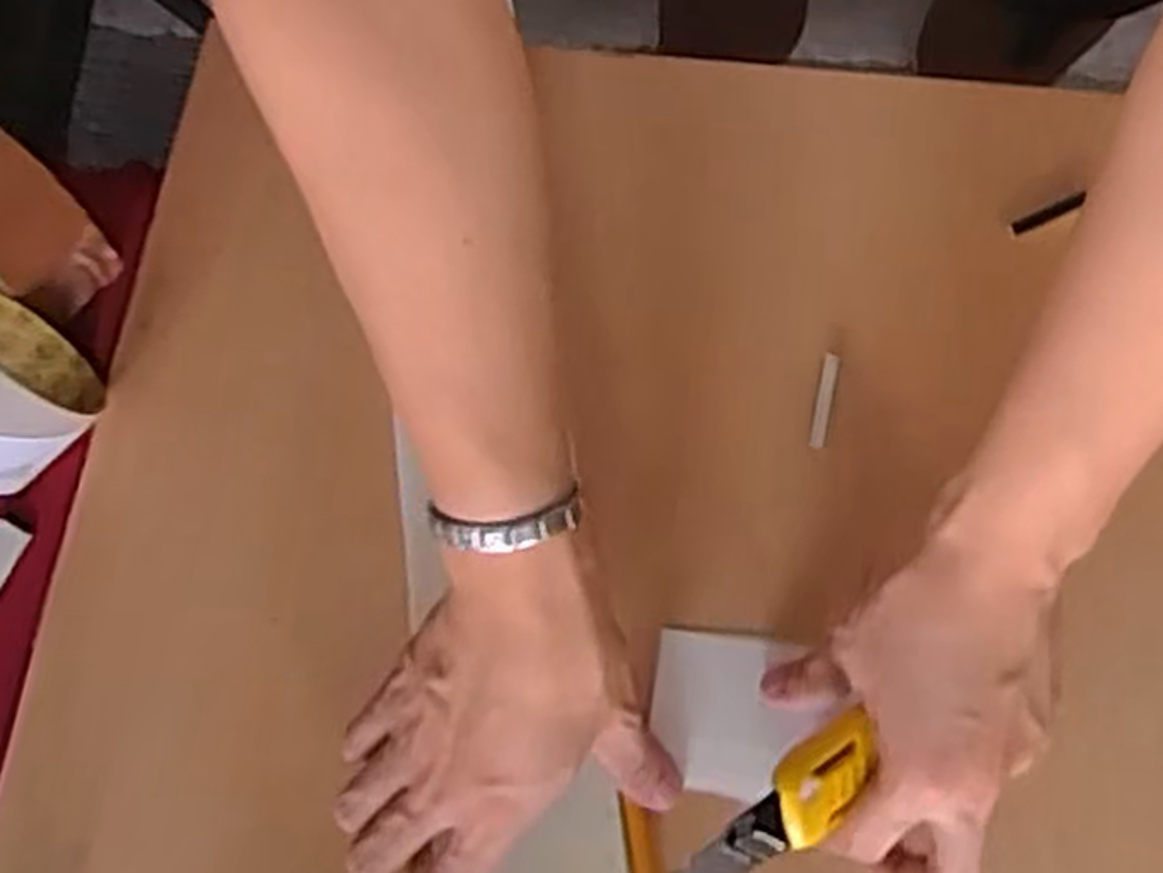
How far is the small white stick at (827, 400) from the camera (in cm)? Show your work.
Opposite edges: (835, 352), (815, 449)
True span ≈ 4.4 cm
Span in the image = √((835 - 815)² + (449 - 352)²) = 99 px
Focal length ≈ 1200 px
Distance from the camera = focal length × true span / span in the image = 1200 × 4.4 / 99 = 53.3 cm
